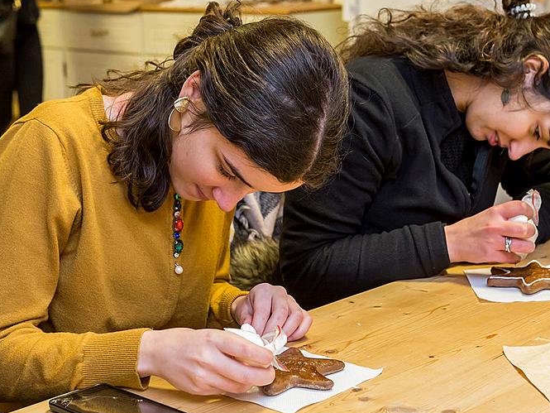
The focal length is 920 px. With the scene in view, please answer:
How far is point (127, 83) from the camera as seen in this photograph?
1.41 meters

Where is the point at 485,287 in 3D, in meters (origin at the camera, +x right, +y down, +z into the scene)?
(0.36, 0.14, 1.57)

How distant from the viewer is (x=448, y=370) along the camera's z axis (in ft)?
3.97

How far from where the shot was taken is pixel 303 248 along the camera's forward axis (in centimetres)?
171

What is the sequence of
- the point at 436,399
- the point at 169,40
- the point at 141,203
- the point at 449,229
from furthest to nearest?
the point at 169,40 → the point at 449,229 → the point at 141,203 → the point at 436,399

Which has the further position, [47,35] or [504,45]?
[47,35]

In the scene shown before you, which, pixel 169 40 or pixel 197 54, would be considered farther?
pixel 169 40

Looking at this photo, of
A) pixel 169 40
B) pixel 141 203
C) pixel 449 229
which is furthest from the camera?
pixel 169 40

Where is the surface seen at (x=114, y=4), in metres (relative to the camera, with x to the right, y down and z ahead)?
(-0.89, -1.12, 5.10)

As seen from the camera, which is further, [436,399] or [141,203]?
[141,203]

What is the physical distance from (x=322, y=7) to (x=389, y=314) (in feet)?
11.1

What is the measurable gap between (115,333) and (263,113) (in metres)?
0.35

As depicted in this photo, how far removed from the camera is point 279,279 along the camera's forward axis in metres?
1.94

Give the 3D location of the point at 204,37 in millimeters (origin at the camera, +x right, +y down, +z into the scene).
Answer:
(-102, -245, 1335)

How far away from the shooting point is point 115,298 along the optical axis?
1387 millimetres

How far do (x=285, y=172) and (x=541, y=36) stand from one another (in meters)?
0.75

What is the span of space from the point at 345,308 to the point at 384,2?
9.87 ft

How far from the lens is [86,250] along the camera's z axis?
1315mm

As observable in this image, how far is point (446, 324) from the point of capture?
1.39m

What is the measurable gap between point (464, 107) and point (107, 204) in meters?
0.83

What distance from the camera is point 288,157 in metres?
1.21

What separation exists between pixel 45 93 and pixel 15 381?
4.86m

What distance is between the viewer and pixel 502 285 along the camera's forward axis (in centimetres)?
156
